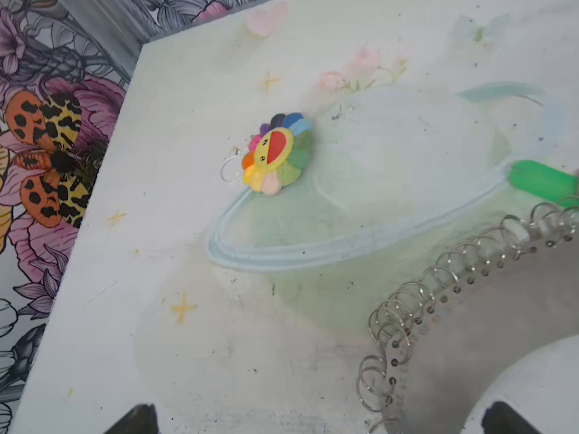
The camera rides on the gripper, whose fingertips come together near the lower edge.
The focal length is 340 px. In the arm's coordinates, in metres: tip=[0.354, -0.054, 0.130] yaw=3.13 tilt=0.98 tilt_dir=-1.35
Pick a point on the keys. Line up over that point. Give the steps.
Keys: at (540, 185)
Spot straight below the gripper: (385, 423)
Error right in the picture ≈ 0.110 m
Error up in the picture ≈ 0.123 m
Picture right, in the arm's axes = (cos(yaw), sin(yaw)) = (cos(3.13), sin(3.13)) = (-1.000, 0.012)
Picture up, in the arm's axes = (-sin(yaw), cos(yaw)) = (-0.012, -1.000)
Move = error right · picture right + error up · picture up = 0.110 · (-1.000, 0.012) + 0.123 · (-0.012, -1.000) = (-0.111, -0.122) m
Goal = tip + move = (0.354, -0.054) + (-0.111, -0.122) = (0.243, -0.176) m
Length of the move = √((-0.111)² + (-0.122)²) = 0.165 m
Lined up before the move (within 0.02 m)? 0.165 ≥ 0.02, so no
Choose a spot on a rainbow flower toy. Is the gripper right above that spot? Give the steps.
Rainbow flower toy: at (276, 152)
Spot straight below the gripper: (385, 423)
Error right in the picture ≈ -0.067 m
Error up in the picture ≈ 0.183 m
Picture right, in the arm's axes = (cos(yaw), sin(yaw)) = (cos(3.13), sin(3.13)) = (-1.000, 0.012)
Picture up, in the arm's axes = (-sin(yaw), cos(yaw)) = (-0.012, -1.000)
Move = error right · picture right + error up · picture up = -0.067 · (-1.000, 0.012) + 0.183 · (-0.012, -1.000) = (0.065, -0.184) m
Goal = tip + move = (0.354, -0.054) + (0.065, -0.184) = (0.419, -0.238) m
Length of the move = √(0.065² + (-0.184)²) = 0.195 m
Lined up (within 0.02 m)? 0.195 ≥ 0.02, so no
